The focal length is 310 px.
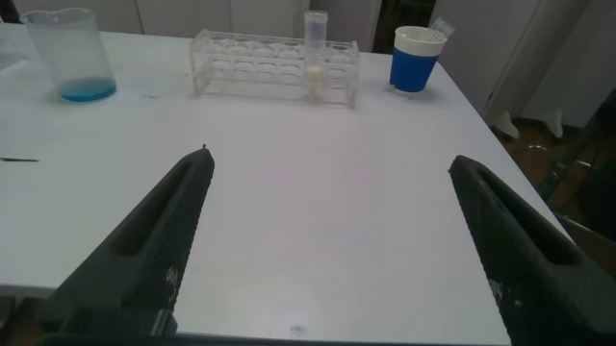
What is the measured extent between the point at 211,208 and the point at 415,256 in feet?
0.638

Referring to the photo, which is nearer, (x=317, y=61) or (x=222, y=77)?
(x=317, y=61)

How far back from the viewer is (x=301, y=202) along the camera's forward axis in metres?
0.317

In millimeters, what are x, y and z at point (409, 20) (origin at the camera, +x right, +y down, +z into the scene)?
(737, -1109, 2206)

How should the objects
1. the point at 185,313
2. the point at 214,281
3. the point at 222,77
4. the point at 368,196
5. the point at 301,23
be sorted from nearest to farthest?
1. the point at 185,313
2. the point at 214,281
3. the point at 368,196
4. the point at 222,77
5. the point at 301,23

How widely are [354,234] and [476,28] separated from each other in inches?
58.47

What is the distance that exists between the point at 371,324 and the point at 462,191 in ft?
0.522

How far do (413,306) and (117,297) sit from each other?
22.9cm

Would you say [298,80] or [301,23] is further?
[301,23]

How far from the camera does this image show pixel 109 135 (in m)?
0.381

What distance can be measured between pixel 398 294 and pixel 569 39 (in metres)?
1.959

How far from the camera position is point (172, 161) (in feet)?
1.150

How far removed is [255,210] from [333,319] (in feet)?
0.414

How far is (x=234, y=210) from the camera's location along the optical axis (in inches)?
11.94

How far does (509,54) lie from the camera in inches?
54.41

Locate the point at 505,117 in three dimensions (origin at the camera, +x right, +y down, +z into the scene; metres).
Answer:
(1.082, -0.319, 1.677)

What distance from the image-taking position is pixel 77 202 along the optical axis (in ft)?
0.972

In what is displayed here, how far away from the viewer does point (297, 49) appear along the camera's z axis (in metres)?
0.480

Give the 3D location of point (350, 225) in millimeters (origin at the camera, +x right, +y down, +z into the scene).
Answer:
(43, 46, 298)

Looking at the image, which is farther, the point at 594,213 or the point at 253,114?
the point at 594,213

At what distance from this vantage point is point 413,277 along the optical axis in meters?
0.260

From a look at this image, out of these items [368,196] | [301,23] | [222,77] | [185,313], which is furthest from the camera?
[301,23]

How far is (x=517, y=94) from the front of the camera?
1647 mm
